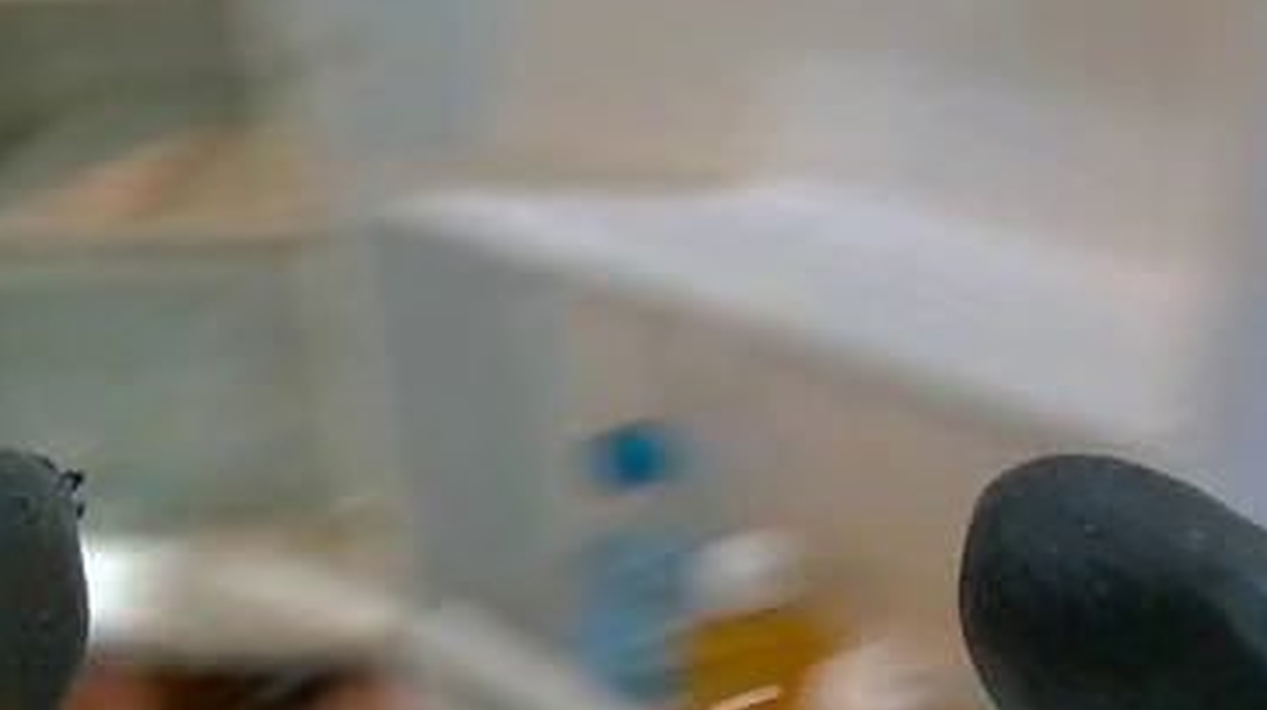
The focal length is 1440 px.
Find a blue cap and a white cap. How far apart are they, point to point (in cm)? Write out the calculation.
Blue cap: pixel (631, 456), depth ≈ 58.4 cm
White cap: pixel (747, 571), depth ≈ 54.2 cm
Gap in the image plane ≈ 5.8 cm
Depth gap = 58.4 − 54.2 = 4.2 cm
Distance = √(gap in the image plane² + depth gap²) = √(5.8² + 4.2²) = 7.2 cm
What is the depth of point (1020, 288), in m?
0.425
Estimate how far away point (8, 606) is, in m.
0.087
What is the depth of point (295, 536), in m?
0.973
